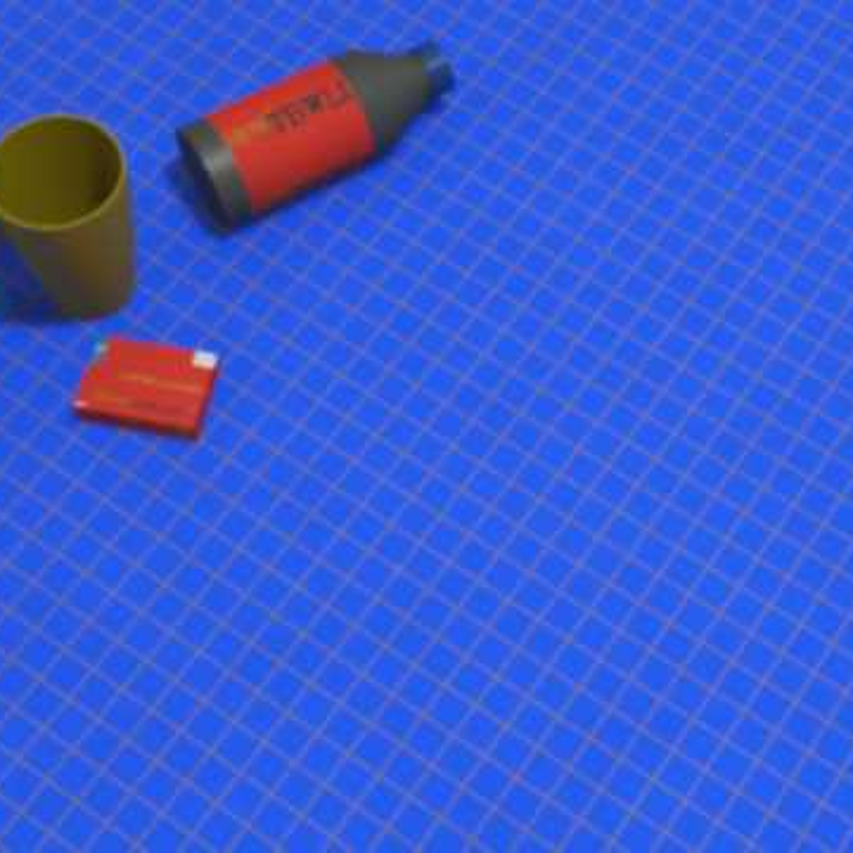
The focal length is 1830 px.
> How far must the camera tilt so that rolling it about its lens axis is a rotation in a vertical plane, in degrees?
63
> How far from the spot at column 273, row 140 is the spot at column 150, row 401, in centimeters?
15
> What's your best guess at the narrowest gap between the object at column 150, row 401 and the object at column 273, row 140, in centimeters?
7
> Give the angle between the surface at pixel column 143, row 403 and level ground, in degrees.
1
